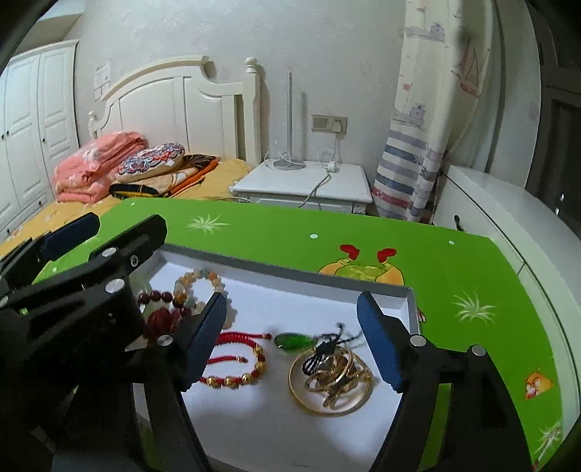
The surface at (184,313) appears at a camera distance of 0.17 m.
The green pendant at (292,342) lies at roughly 0.16 m from the camera.
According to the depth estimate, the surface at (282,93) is 0.93 m from the camera.
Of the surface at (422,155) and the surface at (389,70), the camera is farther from the surface at (389,70).
